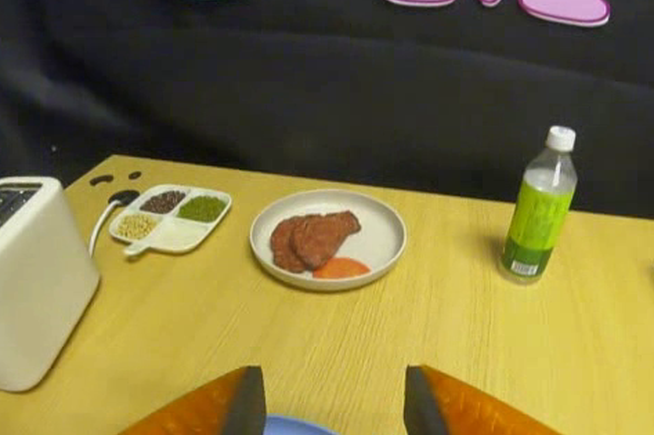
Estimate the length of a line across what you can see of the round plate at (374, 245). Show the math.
Real size ≈ 20.2 cm
Opposite edges: (250, 240), (405, 240)
Size in pixels = 405 - 250 = 155 px
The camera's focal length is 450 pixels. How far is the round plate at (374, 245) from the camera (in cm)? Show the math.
Depth = focal length × real size / size in pixels = 450 × 20.2 / 155 = 58.6 cm
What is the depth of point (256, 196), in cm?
71.1
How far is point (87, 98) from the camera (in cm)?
83.6
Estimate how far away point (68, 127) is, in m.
0.882
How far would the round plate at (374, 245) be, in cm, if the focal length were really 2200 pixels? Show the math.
Depth = focal length × real size / size in pixels = 2200 × 20.2 / 155 = 286.7 cm
